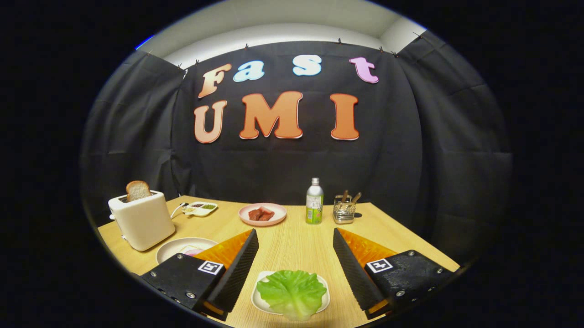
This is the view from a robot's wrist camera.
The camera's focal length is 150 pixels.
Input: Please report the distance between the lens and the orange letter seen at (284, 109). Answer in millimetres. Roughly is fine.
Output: About 762 millimeters from the camera.
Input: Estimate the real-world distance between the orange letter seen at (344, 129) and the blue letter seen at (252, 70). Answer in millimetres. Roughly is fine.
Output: About 753 millimeters.
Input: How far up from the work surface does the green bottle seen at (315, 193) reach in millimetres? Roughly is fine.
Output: It's 179 millimeters tall.
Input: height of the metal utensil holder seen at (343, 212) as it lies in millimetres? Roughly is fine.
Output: I'd say 99 millimeters.
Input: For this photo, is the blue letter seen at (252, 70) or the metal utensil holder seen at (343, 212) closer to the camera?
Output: The metal utensil holder is nearer.
